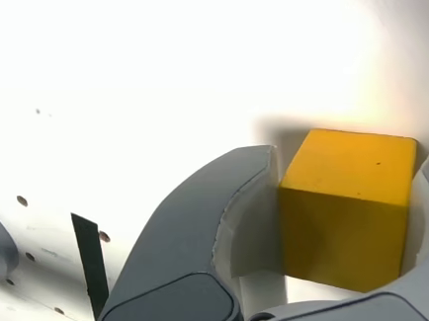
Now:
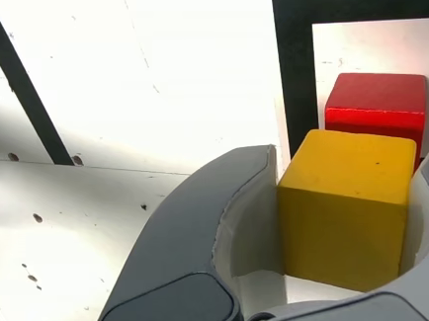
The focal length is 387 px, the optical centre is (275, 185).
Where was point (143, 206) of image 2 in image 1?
out of view
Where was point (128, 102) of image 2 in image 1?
out of view
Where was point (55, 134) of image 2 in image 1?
out of view
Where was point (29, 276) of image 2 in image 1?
out of view
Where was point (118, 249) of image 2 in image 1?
out of view
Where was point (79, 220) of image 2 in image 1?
out of view
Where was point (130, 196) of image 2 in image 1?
out of view
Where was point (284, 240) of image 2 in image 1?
moved
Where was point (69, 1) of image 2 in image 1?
hidden
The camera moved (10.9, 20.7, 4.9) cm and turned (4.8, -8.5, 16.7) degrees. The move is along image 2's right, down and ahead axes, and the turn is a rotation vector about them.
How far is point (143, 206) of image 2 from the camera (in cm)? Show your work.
In image 1: out of view, so can't triangulate
Depth by eye ≈ 29.2 cm
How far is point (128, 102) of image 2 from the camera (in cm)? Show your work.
In image 1: out of view, so can't triangulate
Depth by eye ≈ 23.7 cm
